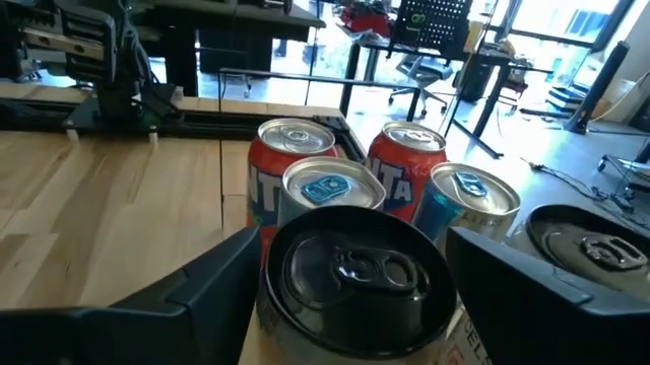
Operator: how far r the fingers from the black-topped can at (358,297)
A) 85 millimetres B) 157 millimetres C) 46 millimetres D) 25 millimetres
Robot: D) 25 millimetres
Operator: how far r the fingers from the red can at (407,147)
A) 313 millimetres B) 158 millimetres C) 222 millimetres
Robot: B) 158 millimetres
